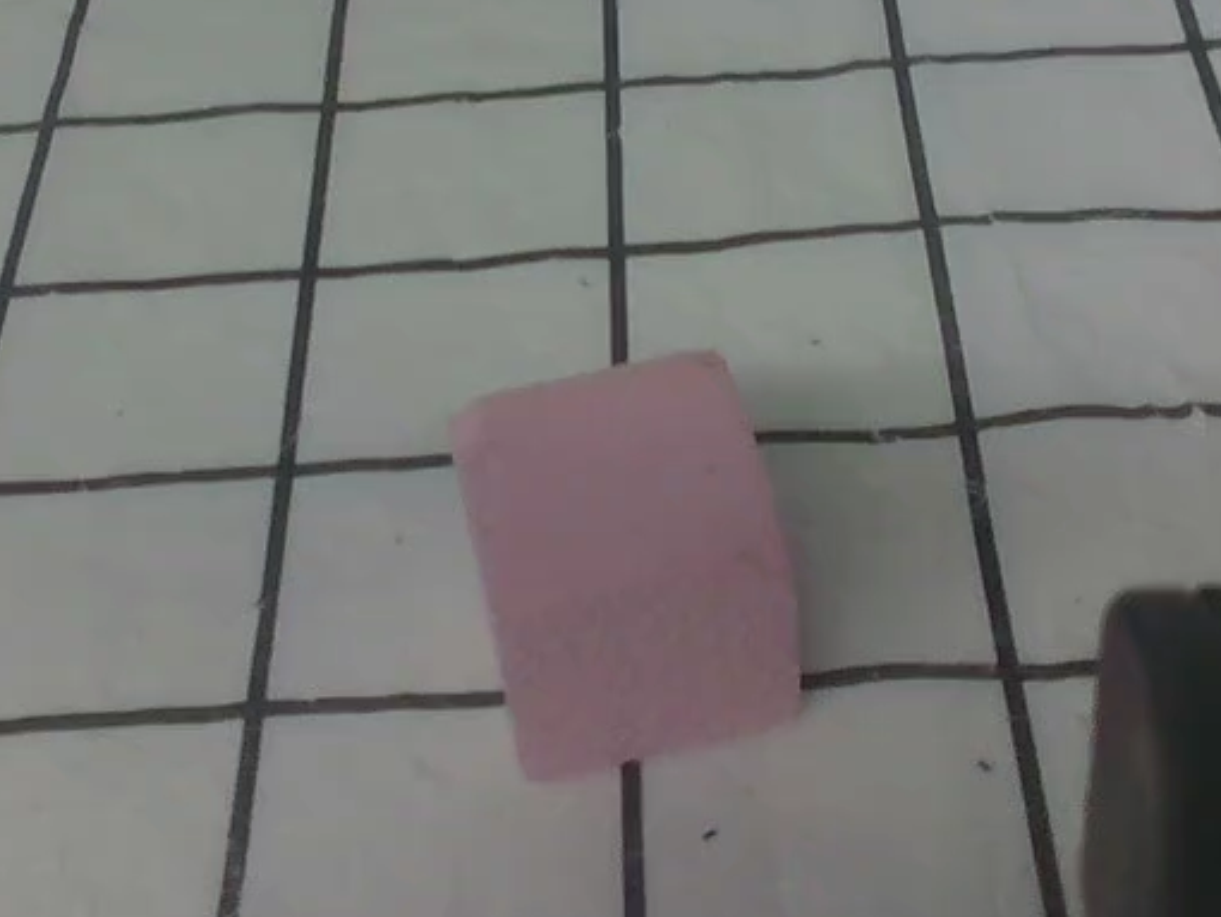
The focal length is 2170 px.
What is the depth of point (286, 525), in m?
0.298
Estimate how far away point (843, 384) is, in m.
0.306
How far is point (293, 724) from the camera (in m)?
0.274
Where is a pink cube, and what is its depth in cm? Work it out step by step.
Position in the image: (626, 559)
Edge pixels: (592, 375), (677, 753)
Size in pixels = sqrt((677 - 592)**2 + (753 - 375)**2) = 387 px
Physical size ~ 4.7 cm
Depth = focal length * physical size / size in pixels = 2170 * 4.7 / 387 = 26.4 cm
